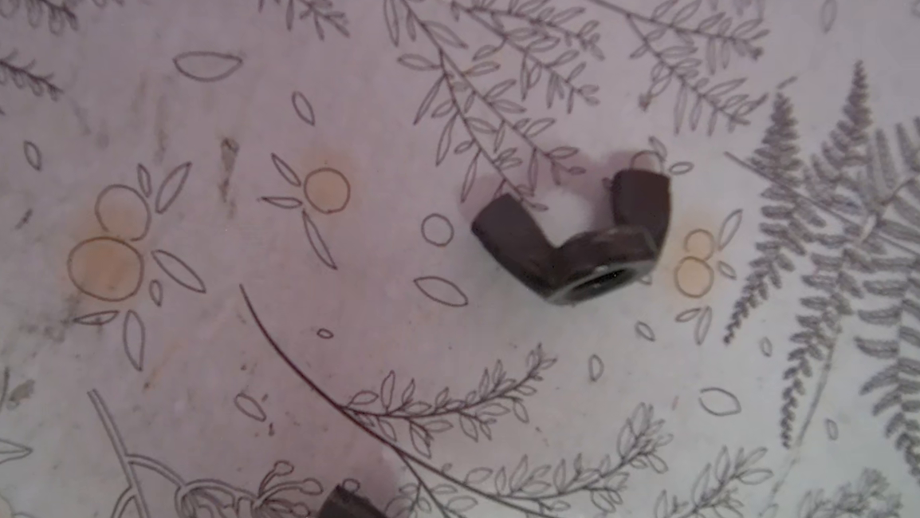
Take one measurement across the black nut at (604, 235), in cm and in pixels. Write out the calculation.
True size ≈ 3.4 cm
Edge pixels: (495, 259), (669, 221)
Apparent size = √((669 − 495)² + (259 − 221)²) = 178 px
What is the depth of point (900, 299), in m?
0.122
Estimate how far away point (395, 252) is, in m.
0.105
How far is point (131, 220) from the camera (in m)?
0.098
